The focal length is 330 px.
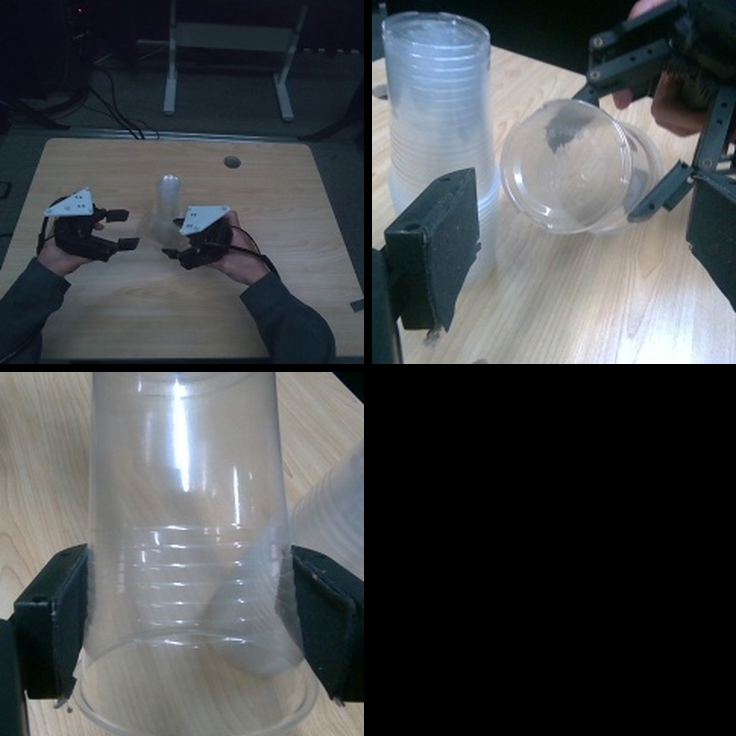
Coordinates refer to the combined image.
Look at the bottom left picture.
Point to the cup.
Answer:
(186, 524)

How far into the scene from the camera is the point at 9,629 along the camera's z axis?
64mm

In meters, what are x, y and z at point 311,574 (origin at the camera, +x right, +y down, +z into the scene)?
(0.032, 0.005, 0.085)

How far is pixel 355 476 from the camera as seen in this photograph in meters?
0.12

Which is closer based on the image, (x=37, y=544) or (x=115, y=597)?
(x=115, y=597)

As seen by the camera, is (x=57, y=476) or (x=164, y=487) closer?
(x=164, y=487)

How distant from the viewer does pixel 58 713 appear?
180 mm

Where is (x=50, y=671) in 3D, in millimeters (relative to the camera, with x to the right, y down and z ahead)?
(-27, 25, 66)

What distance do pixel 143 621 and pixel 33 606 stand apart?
1.09 inches

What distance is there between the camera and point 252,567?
0.282 ft

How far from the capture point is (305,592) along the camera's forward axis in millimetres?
87

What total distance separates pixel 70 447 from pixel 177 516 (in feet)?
0.82

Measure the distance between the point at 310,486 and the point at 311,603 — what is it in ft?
0.97

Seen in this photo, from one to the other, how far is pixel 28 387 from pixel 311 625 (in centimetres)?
35.9

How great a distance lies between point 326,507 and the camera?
0.13 metres

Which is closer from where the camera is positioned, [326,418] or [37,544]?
[37,544]

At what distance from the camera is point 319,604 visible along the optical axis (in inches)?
3.21

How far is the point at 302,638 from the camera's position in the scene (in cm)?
8.8
